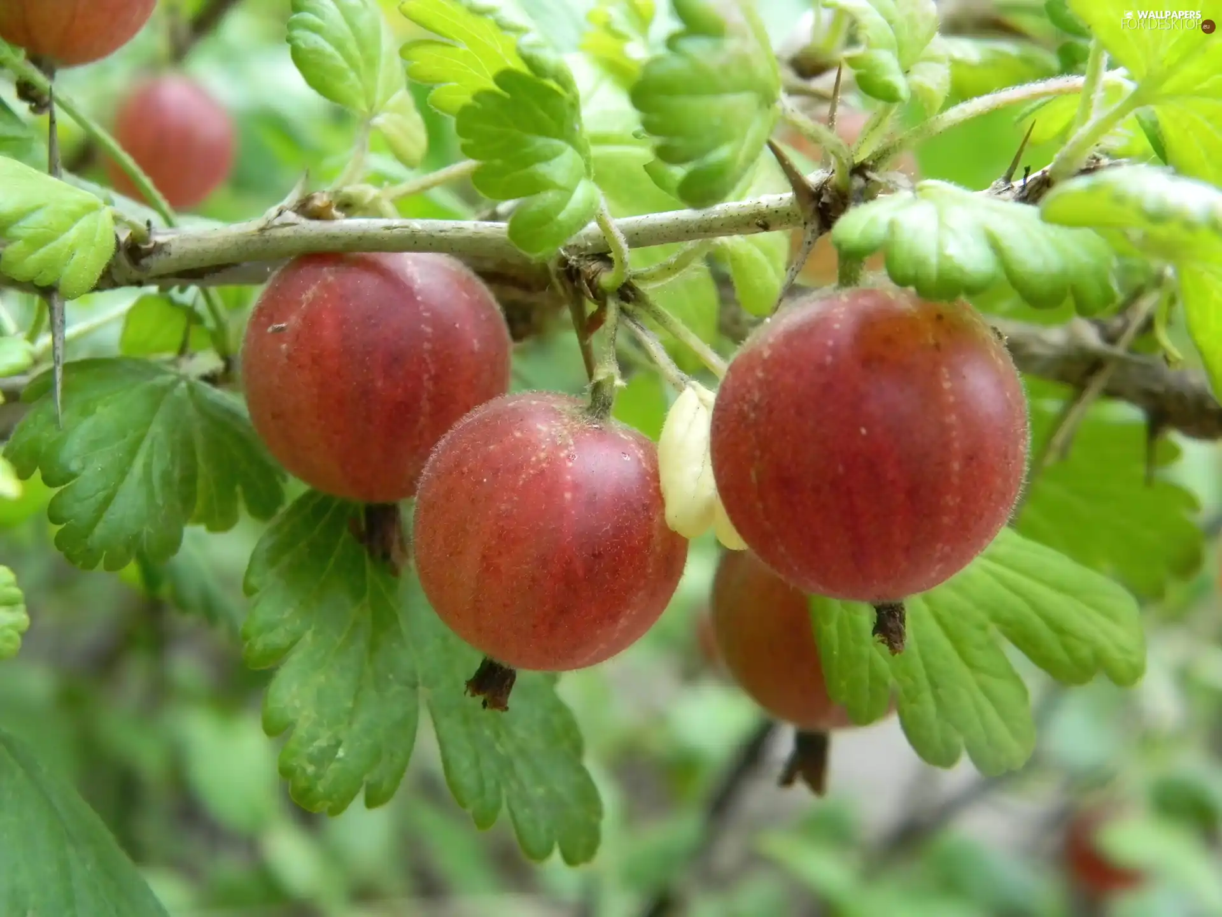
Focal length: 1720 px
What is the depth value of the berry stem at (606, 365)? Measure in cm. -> 10.3 cm
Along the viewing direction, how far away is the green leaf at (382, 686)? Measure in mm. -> 113 mm
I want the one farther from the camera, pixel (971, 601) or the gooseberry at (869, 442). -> pixel (971, 601)
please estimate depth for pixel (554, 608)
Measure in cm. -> 9.7 cm
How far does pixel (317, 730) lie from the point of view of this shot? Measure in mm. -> 109 mm
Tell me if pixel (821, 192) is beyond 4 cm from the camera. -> yep
